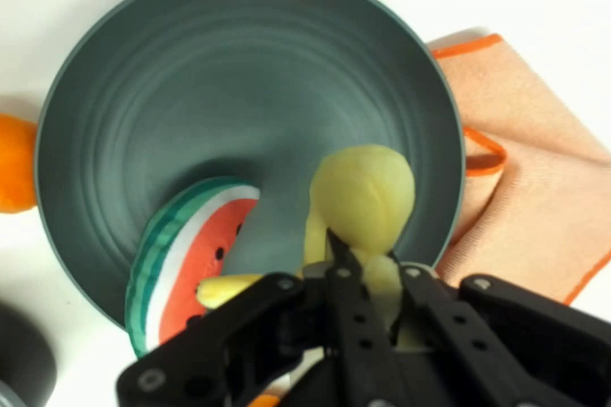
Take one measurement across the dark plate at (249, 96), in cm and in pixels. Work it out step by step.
Actual size ~ 23.3 cm
Edge pixels: (40, 178), (450, 98)
Size in pixels = sqrt((450 - 40)**2 + (178 - 98)**2) = 418 px
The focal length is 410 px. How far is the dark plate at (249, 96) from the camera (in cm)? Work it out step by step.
Distance = focal length * actual size / size in pixels = 410 * 23.3 / 418 = 22.9 cm
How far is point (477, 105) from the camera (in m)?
0.265
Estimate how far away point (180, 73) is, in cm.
23.9
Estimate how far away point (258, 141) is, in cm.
26.4
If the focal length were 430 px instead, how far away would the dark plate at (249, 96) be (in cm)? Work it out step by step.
Distance = focal length * actual size / size in pixels = 430 * 23.3 / 418 = 24.0 cm
